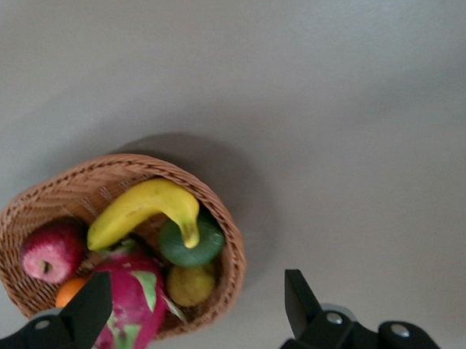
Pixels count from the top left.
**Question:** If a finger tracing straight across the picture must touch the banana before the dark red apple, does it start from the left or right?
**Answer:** right

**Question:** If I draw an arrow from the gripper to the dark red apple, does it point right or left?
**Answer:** left

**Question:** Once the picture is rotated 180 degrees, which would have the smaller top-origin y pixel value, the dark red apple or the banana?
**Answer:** the dark red apple

